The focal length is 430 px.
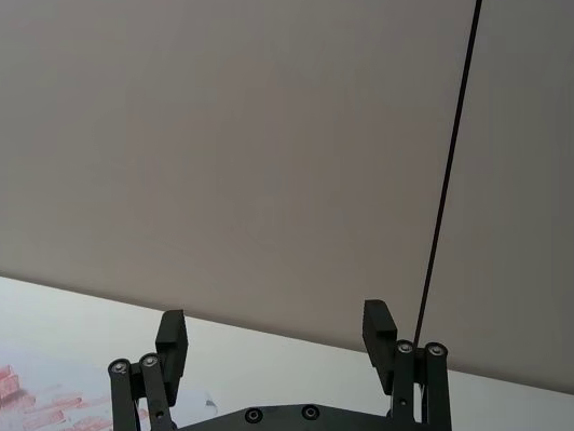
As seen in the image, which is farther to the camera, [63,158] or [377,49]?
[63,158]

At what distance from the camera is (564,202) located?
363 millimetres

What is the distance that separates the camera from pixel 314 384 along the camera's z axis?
0.42m

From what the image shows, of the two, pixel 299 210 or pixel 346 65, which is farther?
pixel 299 210

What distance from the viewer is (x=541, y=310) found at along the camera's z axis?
40.7 centimetres

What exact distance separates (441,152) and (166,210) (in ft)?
0.91

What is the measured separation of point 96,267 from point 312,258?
0.879ft

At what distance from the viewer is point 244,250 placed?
0.45 metres

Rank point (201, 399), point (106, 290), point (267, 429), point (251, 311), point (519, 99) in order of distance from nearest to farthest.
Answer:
point (267, 429) < point (519, 99) < point (201, 399) < point (251, 311) < point (106, 290)

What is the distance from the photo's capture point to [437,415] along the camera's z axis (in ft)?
0.40

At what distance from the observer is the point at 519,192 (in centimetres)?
36.8

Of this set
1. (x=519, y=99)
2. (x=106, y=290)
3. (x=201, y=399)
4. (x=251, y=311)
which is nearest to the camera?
(x=519, y=99)

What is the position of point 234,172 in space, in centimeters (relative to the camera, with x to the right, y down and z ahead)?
(-5.2, -4.3, 41.7)

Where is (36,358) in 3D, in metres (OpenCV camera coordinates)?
(-0.258, 0.147, 0.421)

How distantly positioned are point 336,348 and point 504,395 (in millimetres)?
165

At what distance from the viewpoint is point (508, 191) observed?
0.37 meters

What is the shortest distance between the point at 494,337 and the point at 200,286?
12.23 inches

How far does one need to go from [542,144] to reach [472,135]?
0.05 metres

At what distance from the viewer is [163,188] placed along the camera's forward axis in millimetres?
442

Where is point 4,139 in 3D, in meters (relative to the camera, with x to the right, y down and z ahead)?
(-0.321, -0.086, 0.462)

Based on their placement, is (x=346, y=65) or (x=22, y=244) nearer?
(x=346, y=65)

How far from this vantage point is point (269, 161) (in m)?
0.40
